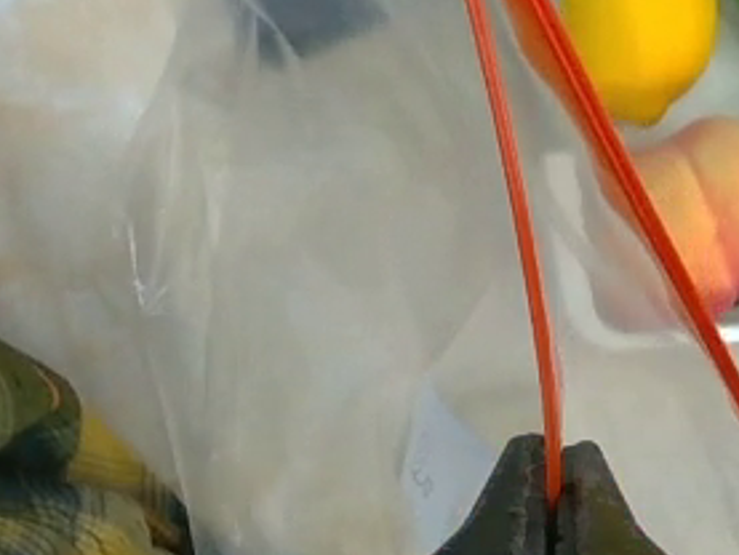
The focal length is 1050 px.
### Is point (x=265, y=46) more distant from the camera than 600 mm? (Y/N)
N.

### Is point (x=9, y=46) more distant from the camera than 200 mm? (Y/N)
Y.

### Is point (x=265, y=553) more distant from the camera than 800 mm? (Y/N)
N.

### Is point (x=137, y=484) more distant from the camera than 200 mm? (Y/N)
Y.

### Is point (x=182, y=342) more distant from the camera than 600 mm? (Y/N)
N.

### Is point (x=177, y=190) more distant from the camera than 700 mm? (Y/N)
N.

